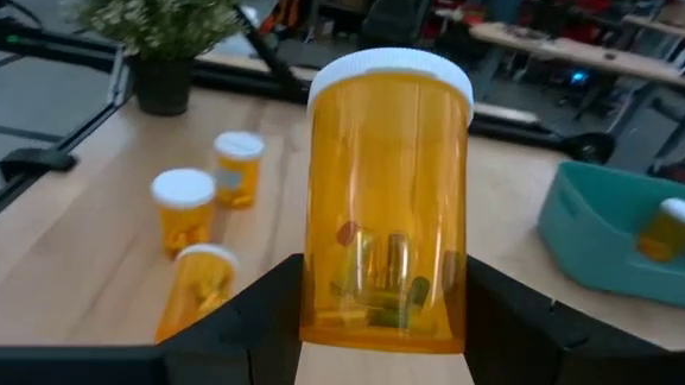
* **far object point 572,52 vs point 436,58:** Point 572,52
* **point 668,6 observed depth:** 334.7 centimeters
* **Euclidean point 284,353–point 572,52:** 282.6 centimeters
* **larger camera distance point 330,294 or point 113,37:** Point 113,37
